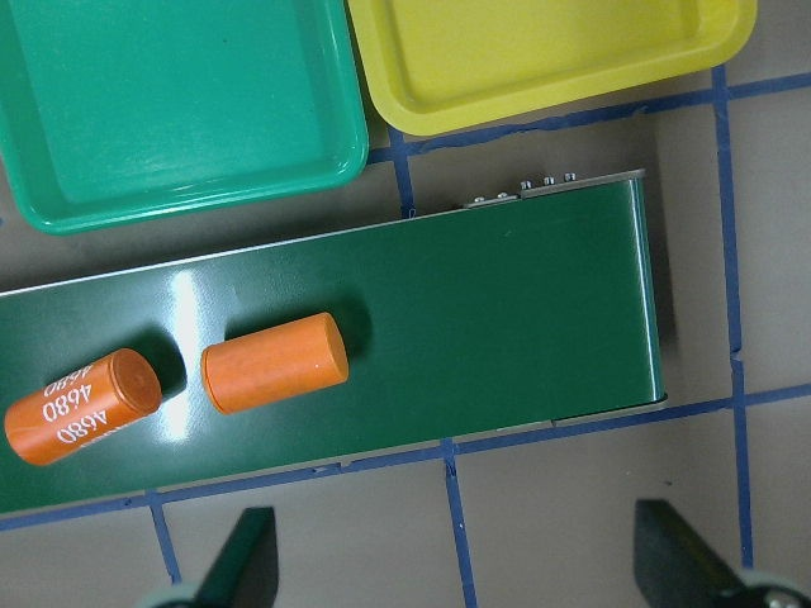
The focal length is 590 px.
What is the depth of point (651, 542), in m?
0.135
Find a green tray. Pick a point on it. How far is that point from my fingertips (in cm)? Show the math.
Where the fingertips would meet: pixel (451, 516), depth: about 16.0 cm
Green tray: pixel (497, 316), depth: about 38.3 cm
Ahead = object depth - fingertip depth = 38.3 - 16.0 = 22.3 cm
Right of the fingertips: about 4.6 cm
Down from the fingertips: about -5.0 cm
Total distance = sqrt(ahead^2 + right^2 + down^2) = sqrt(22.3^2 + 4.6^2 + (-5.0)^2) = 23.3 cm
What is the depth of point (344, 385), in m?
0.392
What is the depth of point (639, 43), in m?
0.415
